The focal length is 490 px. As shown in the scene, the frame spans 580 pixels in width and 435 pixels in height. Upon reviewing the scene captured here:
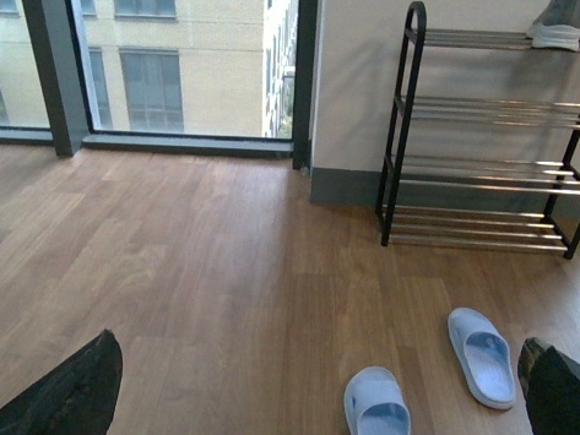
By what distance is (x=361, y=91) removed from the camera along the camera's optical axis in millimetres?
1176

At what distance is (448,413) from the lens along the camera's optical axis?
29.08 inches

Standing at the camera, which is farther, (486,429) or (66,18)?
(66,18)

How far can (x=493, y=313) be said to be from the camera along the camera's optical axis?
0.947 m

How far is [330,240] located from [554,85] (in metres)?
0.617

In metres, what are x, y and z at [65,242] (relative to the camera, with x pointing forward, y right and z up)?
(1.135, -0.531, -0.058)

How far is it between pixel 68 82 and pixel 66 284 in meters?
0.884

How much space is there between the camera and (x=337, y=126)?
1215 mm

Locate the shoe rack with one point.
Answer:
(493, 110)

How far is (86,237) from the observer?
1.161 m

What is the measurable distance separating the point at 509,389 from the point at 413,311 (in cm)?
22.6

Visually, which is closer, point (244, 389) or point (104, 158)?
point (244, 389)

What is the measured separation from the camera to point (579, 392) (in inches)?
3.21

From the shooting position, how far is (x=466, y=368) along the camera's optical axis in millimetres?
798

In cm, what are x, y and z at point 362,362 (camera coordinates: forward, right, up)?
(81.7, 12.2, -24.4)

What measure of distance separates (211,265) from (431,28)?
70.6cm

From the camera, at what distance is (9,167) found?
4.982ft

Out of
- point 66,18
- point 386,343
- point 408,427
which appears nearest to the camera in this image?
point 408,427
